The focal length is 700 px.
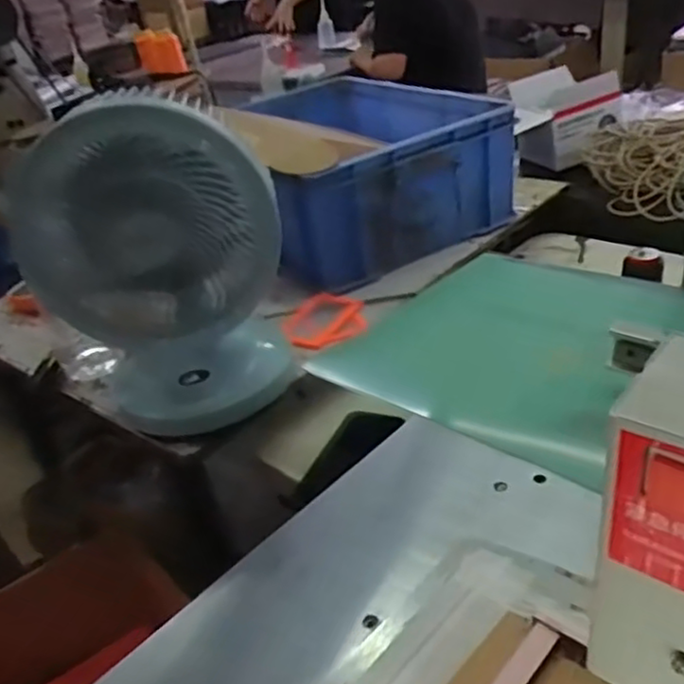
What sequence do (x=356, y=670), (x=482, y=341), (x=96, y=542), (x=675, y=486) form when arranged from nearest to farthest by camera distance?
(x=675, y=486)
(x=356, y=670)
(x=482, y=341)
(x=96, y=542)

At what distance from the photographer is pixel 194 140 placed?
618mm

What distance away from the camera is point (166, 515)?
37.53 inches

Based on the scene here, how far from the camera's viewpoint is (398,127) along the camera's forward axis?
1.259 metres

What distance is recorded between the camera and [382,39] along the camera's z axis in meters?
2.136

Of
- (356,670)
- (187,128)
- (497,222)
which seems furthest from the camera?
(497,222)

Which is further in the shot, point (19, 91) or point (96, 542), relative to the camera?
point (19, 91)

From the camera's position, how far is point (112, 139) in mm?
648

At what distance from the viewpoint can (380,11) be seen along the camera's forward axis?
210.3cm

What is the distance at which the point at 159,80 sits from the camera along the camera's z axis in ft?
4.189

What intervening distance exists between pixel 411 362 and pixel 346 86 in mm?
646

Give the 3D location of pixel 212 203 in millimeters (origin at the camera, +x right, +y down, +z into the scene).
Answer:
(-111, -118, 611)

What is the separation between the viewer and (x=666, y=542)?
0.683ft

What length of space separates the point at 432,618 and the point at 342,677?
0.064m

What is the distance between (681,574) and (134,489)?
986mm

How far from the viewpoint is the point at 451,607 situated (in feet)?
1.404

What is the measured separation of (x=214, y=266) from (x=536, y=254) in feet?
1.875

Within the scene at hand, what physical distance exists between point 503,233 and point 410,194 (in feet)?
0.616

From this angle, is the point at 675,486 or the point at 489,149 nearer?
the point at 675,486

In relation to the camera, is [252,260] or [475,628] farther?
[252,260]

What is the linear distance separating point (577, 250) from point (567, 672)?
802 millimetres

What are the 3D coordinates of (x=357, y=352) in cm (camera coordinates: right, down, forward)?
(1.6, 1.1, 76.4)

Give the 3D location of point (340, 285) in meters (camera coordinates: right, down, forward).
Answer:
(-0.003, -0.077, 0.958)
